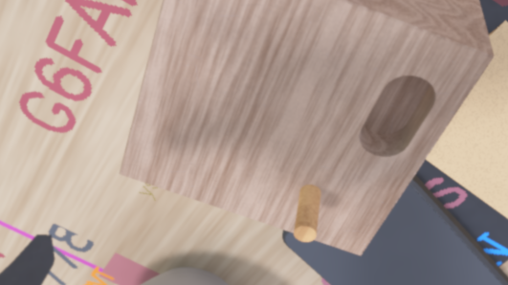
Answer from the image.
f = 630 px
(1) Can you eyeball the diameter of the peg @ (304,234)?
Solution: 6 mm.
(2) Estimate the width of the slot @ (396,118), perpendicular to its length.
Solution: 14 mm.
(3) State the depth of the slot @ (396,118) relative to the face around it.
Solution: 11 mm.
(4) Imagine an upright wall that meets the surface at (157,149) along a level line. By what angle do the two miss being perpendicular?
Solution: 0°.
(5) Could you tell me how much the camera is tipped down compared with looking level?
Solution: 50°.
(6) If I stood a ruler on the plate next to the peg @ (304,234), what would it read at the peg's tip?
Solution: 17 mm.
